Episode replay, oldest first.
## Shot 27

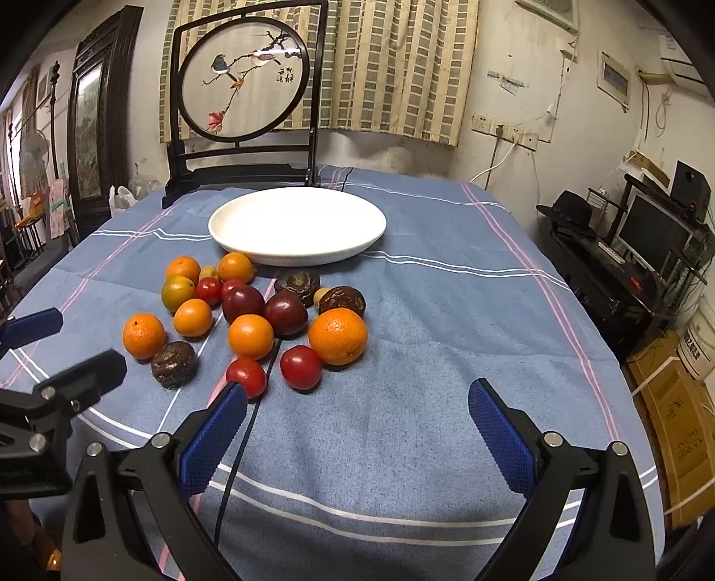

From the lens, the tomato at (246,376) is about 0.176 m away.
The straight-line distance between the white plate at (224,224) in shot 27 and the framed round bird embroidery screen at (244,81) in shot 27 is 0.336 m.
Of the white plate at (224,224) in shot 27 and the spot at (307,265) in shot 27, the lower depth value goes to the spot at (307,265) in shot 27.
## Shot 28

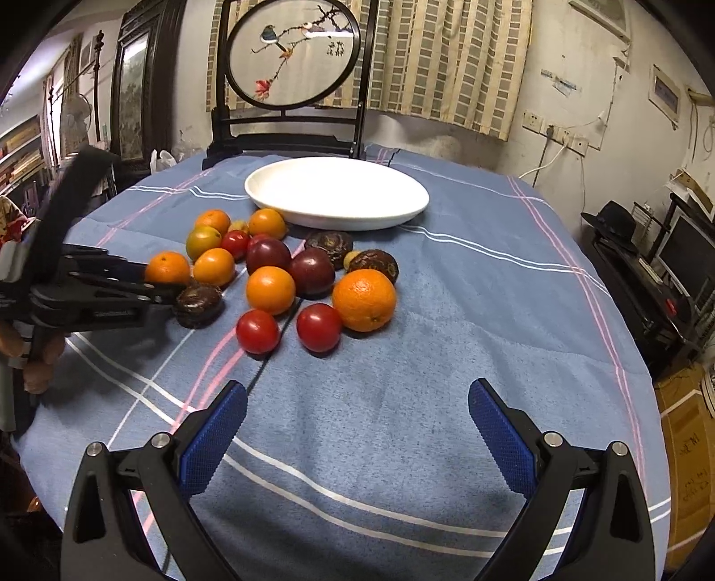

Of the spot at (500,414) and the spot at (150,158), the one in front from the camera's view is the spot at (500,414).
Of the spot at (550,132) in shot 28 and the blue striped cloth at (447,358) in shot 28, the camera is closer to the blue striped cloth at (447,358) in shot 28.
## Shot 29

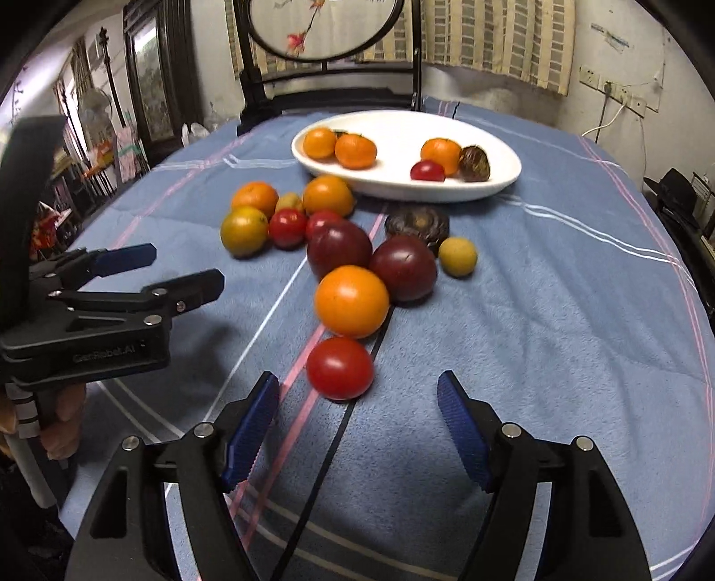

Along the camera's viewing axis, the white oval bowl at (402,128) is 0.332 m out.
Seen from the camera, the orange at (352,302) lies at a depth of 0.130 m.
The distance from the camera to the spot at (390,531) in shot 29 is 0.087 m.
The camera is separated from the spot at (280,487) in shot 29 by 0.101 m.
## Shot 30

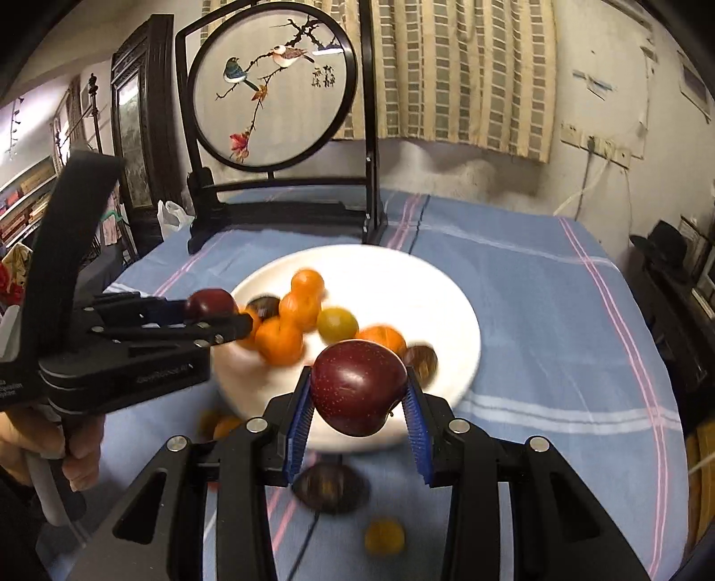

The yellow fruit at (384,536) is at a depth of 0.122 m.
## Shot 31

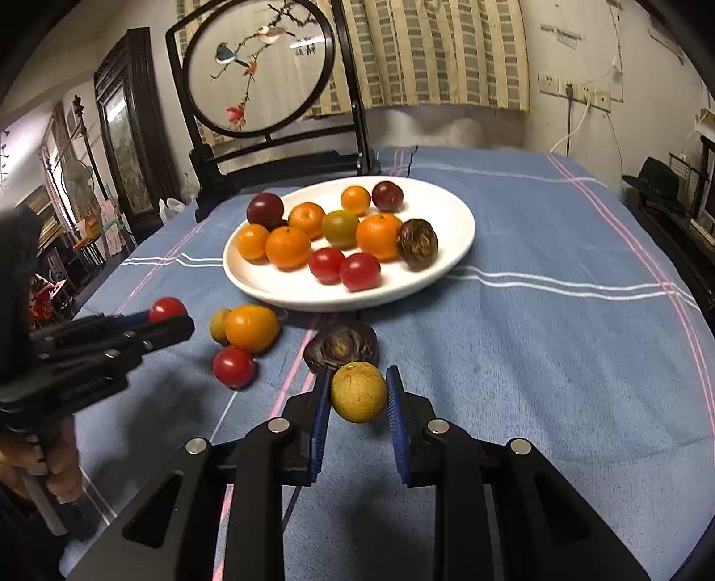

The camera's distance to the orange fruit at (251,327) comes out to 0.184 m.
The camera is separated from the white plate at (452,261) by 0.191 m.
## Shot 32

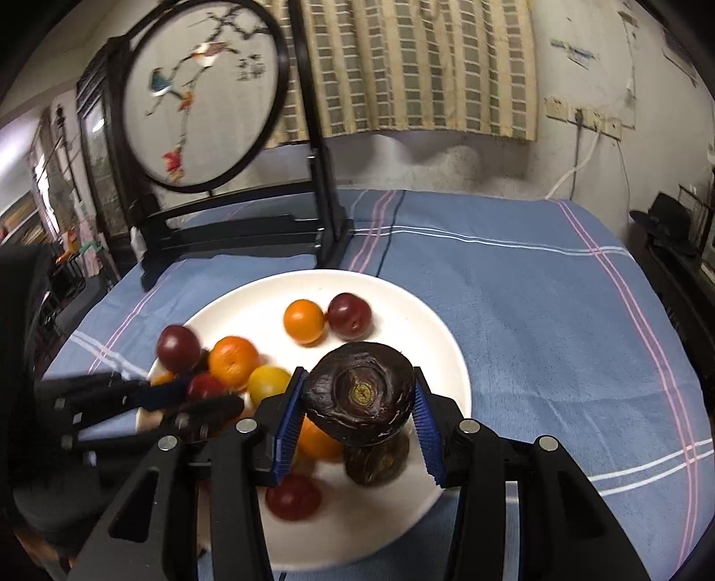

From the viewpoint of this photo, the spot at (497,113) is 0.575 m away.
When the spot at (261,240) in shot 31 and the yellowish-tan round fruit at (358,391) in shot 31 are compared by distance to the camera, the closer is the yellowish-tan round fruit at (358,391) in shot 31.
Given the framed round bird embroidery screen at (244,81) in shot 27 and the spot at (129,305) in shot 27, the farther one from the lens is the framed round bird embroidery screen at (244,81) in shot 27.
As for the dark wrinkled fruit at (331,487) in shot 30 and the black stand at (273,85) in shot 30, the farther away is the black stand.
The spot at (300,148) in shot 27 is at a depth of 0.485 m.
